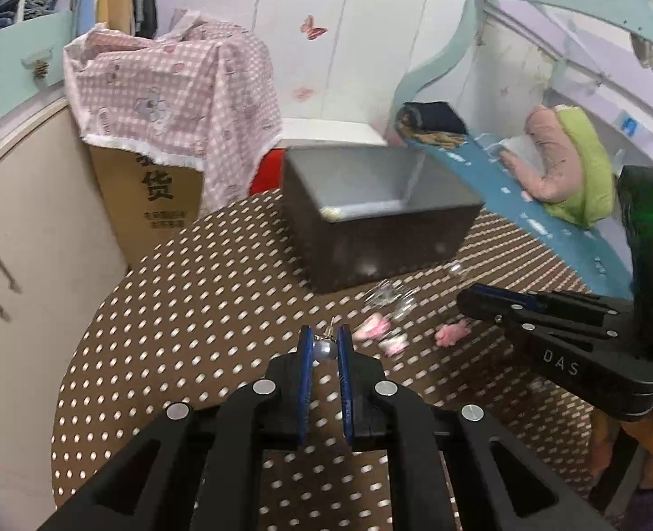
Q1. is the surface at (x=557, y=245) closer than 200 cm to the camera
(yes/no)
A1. yes

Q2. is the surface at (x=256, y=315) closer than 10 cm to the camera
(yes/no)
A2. no

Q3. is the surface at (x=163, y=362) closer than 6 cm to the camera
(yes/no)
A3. no

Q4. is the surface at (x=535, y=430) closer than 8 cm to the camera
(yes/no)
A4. no

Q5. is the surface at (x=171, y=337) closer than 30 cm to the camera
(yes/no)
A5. yes

